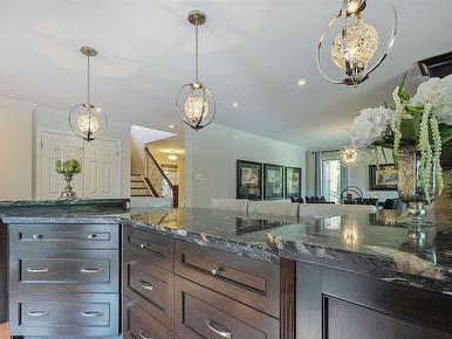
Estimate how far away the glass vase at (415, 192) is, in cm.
101.6
